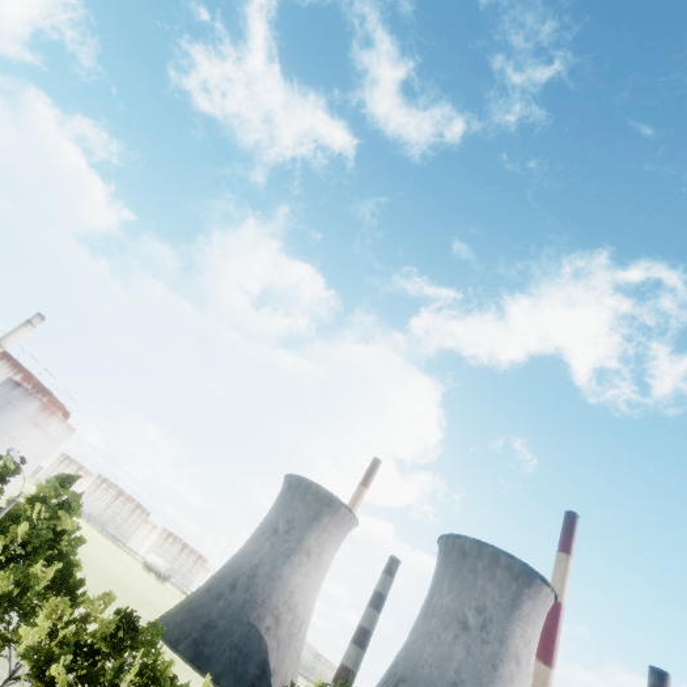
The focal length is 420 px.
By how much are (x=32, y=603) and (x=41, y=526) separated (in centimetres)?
587

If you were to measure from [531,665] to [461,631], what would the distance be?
14.5 metres

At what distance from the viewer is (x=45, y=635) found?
2220cm

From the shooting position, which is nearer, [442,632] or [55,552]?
[55,552]

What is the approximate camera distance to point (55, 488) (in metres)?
29.8

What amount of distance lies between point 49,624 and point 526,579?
8353 centimetres

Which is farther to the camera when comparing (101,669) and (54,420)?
(54,420)

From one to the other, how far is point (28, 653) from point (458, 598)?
78764 mm

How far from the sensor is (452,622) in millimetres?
79746

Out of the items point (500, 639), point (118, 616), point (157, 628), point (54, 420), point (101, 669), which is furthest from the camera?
point (500, 639)

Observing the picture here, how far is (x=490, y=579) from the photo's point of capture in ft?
271

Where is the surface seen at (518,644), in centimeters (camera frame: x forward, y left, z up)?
(7771, -3132, -5280)

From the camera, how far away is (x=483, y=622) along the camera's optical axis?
78.5 meters

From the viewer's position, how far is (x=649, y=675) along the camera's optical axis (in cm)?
7203

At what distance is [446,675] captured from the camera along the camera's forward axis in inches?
2898

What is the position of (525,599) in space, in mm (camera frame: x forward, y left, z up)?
(81198, -34198, -47316)

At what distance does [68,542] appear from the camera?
118 feet

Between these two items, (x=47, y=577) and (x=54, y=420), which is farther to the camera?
(x=54, y=420)

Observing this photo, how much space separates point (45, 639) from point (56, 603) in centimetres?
182

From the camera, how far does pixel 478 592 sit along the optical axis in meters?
81.7

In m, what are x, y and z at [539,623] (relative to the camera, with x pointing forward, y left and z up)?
(82.44, -37.33, -52.32)

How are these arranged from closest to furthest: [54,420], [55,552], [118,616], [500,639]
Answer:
[118,616] → [55,552] → [54,420] → [500,639]

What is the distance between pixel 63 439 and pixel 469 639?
76.3 meters
